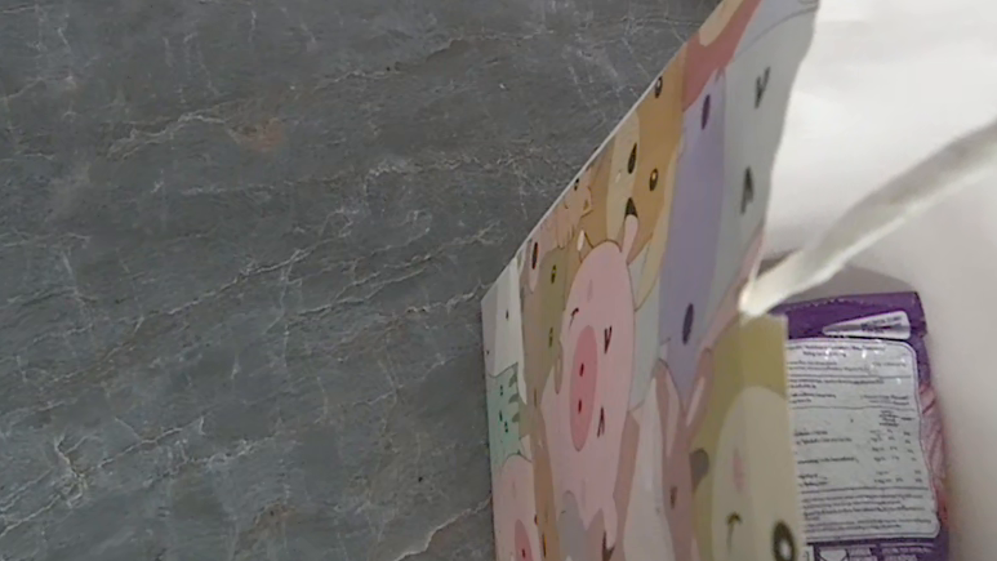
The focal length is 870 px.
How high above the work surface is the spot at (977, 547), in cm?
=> 10.5 cm
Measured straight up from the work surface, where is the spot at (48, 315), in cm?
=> 0.0 cm
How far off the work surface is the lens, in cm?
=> 35.7 cm
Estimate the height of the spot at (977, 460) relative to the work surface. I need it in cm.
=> 11.2 cm
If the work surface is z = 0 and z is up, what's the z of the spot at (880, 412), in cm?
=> 9.5 cm
